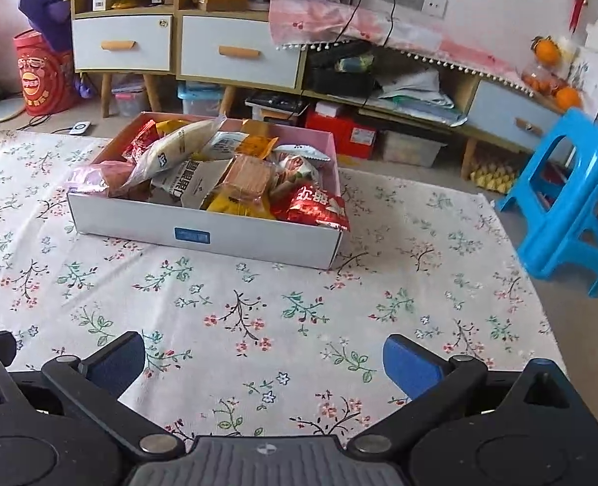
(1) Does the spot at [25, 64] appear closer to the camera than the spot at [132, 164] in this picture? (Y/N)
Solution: N
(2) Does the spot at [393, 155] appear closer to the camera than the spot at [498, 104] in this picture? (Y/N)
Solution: N
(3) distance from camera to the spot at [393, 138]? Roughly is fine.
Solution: From the look of it, the spot at [393, 138] is 45 inches from the camera.
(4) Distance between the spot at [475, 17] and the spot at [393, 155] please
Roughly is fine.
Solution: The spot at [475, 17] and the spot at [393, 155] sit about 25 inches from each other.
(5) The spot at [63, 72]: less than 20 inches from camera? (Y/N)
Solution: N
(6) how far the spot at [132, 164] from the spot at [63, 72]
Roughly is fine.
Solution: A straight line from the spot at [132, 164] to the spot at [63, 72] would be 47 inches long.
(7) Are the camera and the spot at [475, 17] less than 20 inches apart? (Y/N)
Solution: N
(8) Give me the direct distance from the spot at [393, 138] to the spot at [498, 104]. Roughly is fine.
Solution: In the real scene, the spot at [393, 138] and the spot at [498, 104] are separated by 15 inches, point to point.
